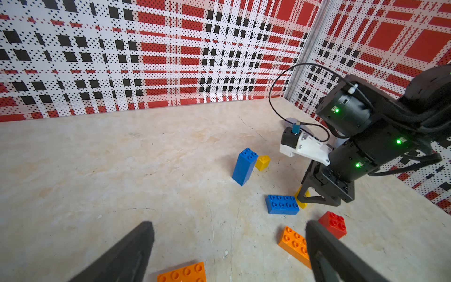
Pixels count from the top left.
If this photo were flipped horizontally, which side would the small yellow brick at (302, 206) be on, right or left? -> Left.
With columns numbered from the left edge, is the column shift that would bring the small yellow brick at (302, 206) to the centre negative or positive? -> Negative.
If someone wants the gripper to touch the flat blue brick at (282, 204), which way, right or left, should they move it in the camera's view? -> Right.
